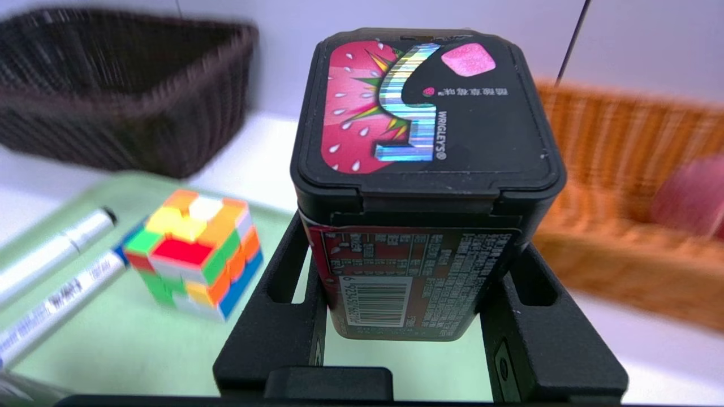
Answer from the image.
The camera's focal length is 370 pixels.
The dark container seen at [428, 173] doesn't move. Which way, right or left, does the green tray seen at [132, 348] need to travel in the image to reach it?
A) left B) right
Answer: B
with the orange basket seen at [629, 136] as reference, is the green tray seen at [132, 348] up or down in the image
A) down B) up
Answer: A
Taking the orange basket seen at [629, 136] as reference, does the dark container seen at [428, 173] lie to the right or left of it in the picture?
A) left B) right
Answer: A
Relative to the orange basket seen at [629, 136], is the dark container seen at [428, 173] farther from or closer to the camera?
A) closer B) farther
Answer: A
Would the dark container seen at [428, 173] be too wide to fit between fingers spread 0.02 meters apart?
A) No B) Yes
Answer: B
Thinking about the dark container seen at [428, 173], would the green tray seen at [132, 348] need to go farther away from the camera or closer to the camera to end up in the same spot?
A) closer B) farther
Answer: A
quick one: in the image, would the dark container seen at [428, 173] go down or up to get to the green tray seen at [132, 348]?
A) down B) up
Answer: A
